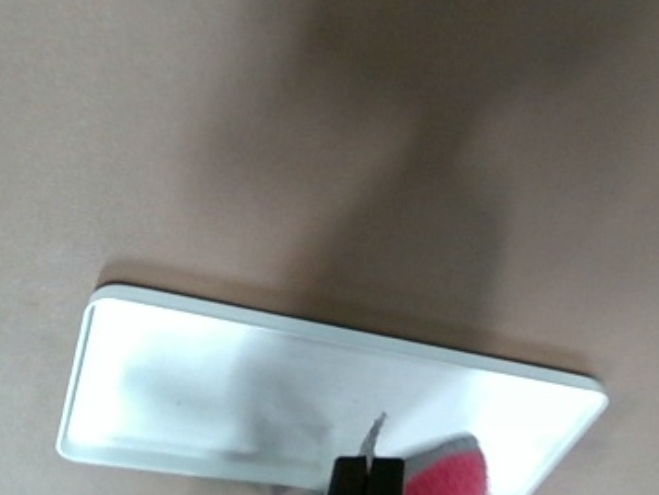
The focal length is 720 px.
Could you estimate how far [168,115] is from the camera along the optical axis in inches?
9.47

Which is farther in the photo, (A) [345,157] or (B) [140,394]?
(B) [140,394]

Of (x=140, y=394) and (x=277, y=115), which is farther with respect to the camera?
(x=140, y=394)

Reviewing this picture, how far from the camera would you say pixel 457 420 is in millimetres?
345

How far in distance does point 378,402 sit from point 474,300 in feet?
0.23

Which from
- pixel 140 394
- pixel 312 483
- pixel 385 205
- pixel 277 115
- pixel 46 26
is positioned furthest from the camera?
pixel 312 483

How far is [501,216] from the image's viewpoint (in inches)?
10.78

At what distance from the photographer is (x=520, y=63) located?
0.23 m

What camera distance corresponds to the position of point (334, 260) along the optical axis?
28.4cm

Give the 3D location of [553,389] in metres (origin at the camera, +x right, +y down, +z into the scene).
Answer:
(0.107, 0.068, 0.332)

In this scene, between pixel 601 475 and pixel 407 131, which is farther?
pixel 601 475

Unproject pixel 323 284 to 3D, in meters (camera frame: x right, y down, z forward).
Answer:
(-0.002, 0.015, 0.292)

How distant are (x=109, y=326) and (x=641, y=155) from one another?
0.715 feet

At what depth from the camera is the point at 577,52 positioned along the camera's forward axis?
9.07 inches

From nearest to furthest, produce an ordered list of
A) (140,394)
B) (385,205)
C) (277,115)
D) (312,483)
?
(277,115), (385,205), (140,394), (312,483)

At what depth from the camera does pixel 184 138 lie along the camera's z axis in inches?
9.71

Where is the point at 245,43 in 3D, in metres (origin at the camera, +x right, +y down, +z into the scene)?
(-0.026, -0.064, 0.226)

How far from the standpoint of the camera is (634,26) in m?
0.23

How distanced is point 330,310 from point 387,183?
67 mm

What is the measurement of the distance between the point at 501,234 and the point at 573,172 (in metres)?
0.04

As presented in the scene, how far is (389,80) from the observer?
0.23 metres

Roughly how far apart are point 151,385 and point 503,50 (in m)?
0.20
